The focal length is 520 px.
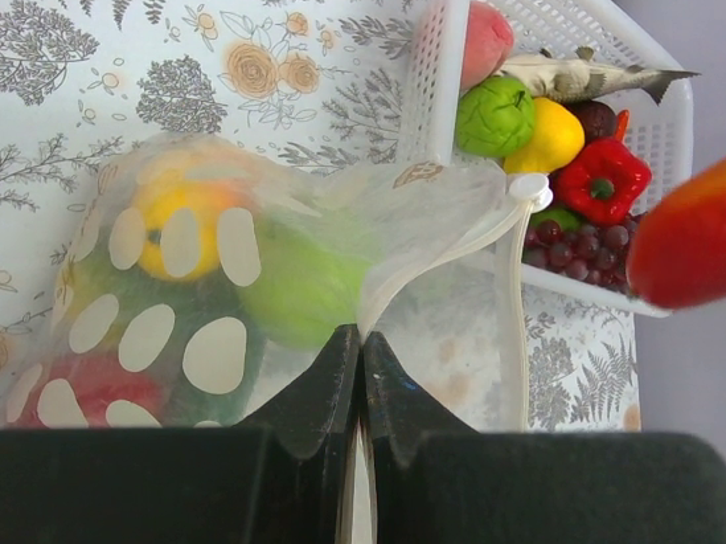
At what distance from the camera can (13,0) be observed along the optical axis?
0.297 m

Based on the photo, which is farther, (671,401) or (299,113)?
(671,401)

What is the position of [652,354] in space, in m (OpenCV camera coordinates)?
(0.398, 0.113, 0.704)

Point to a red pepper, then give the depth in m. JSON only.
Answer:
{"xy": [602, 181], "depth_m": 0.472}

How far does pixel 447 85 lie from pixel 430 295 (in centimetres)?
19.4

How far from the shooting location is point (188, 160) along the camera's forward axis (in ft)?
0.905

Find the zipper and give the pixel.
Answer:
(443, 254)

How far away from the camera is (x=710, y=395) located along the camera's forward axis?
0.651 meters

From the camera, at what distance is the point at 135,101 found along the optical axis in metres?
0.333

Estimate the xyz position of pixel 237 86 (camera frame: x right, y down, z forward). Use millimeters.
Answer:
(-90, -133, 373)

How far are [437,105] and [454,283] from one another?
0.631ft

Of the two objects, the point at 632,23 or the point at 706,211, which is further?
the point at 632,23

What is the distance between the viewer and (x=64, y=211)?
30.9cm

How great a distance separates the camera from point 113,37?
1.071ft

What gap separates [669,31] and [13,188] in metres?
0.733

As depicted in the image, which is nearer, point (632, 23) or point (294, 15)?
point (294, 15)

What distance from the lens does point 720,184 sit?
0.665 feet

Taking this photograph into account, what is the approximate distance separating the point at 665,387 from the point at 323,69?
614 mm

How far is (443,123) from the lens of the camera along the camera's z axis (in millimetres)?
343
